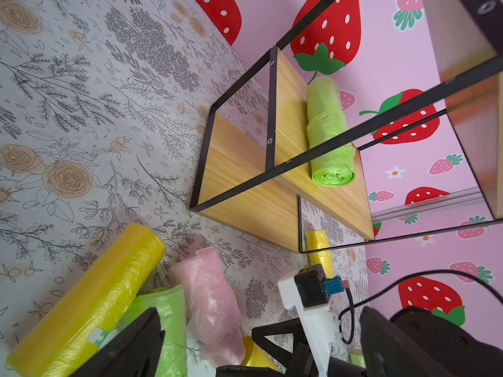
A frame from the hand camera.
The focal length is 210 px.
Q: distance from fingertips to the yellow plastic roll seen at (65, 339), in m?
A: 0.188 m
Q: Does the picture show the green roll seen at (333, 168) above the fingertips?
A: yes
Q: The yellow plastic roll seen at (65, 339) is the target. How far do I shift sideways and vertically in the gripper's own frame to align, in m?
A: left: 0.162 m and down: 0.087 m
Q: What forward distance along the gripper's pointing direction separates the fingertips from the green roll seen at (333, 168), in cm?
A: 16.9 cm
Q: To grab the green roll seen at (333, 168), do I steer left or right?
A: right
